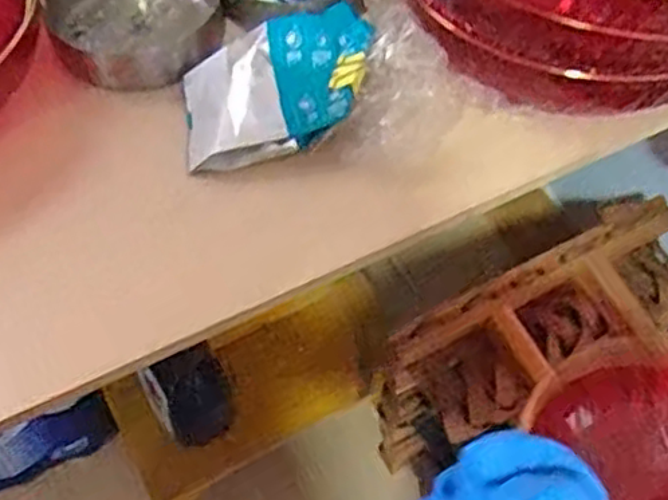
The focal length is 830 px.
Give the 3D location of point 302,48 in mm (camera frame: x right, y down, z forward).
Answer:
(-16, -105, 440)

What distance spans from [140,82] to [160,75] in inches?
0.46

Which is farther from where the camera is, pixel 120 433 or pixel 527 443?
pixel 120 433

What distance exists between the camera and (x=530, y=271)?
0.722 meters

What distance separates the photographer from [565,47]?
40.7 cm

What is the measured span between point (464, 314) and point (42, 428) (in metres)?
0.418

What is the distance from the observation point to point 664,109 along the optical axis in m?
0.444

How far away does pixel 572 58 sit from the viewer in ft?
1.348

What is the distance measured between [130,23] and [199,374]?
1.045 feet

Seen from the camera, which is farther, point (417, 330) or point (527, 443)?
point (417, 330)

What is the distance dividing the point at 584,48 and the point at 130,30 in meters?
0.268

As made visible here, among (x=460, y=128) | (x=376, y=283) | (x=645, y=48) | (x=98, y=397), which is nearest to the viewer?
(x=645, y=48)

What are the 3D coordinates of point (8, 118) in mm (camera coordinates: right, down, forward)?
(-173, -70, 448)

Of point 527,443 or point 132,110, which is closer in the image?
point 527,443

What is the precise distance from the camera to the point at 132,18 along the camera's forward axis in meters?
0.514

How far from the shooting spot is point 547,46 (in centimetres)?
41.1

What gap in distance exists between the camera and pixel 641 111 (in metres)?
0.441

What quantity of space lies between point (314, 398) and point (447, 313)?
0.629ft

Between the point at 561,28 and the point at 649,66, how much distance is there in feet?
0.154

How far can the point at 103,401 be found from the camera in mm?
796

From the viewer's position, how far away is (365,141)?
0.421m

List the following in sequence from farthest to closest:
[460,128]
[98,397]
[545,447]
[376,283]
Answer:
[376,283], [98,397], [460,128], [545,447]

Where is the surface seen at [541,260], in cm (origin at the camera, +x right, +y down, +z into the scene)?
(18.1, 1.0, 72.3)
